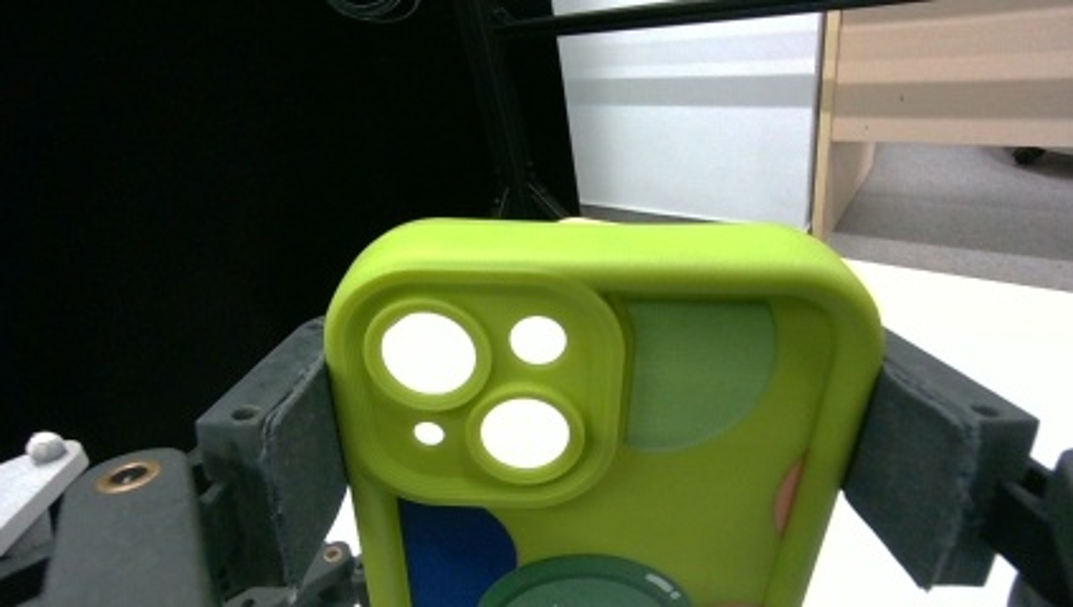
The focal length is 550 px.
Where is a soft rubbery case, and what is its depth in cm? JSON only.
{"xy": [601, 378], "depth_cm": 7.6}
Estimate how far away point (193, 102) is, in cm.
105.4
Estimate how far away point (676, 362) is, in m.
0.077
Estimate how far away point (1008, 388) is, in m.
0.310
